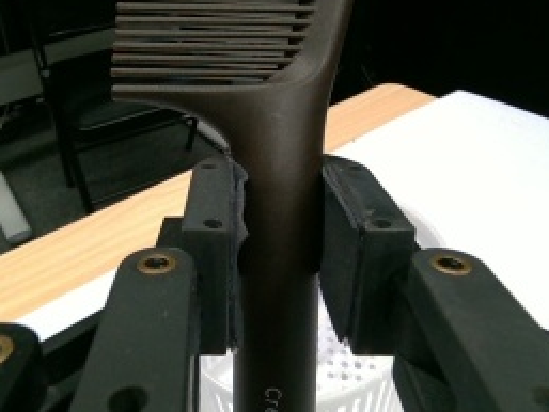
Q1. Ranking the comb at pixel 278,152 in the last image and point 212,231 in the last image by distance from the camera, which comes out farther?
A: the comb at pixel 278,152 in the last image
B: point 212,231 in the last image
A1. A

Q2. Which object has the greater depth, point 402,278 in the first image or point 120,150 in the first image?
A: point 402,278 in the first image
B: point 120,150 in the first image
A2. B

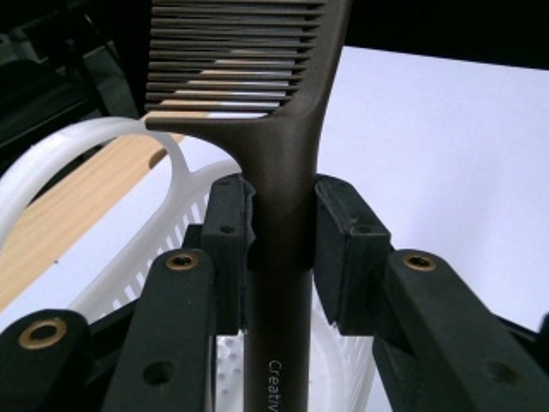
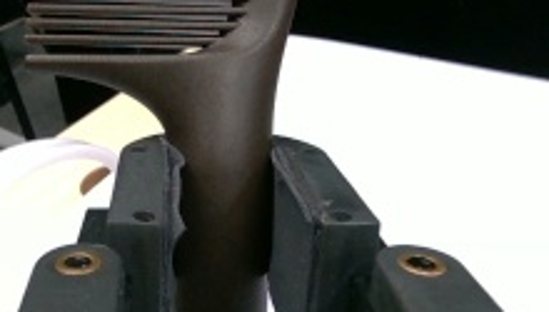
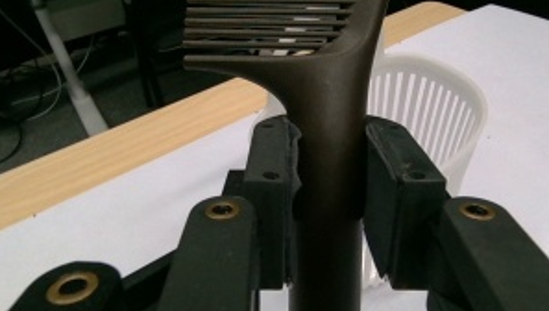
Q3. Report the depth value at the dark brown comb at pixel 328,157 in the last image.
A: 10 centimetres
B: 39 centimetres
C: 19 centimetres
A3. A

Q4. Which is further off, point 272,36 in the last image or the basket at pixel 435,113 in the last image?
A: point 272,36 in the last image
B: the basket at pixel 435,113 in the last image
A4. B

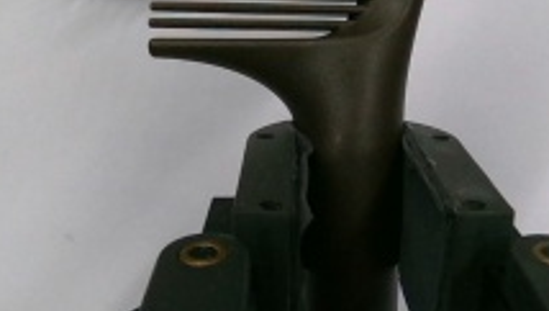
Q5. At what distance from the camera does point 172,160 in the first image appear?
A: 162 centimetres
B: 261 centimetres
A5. A

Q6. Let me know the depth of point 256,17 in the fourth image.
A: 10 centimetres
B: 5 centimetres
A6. A

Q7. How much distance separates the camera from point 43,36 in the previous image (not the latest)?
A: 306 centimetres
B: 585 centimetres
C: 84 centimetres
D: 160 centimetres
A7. D

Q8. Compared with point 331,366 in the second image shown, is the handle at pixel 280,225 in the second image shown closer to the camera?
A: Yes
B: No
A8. A

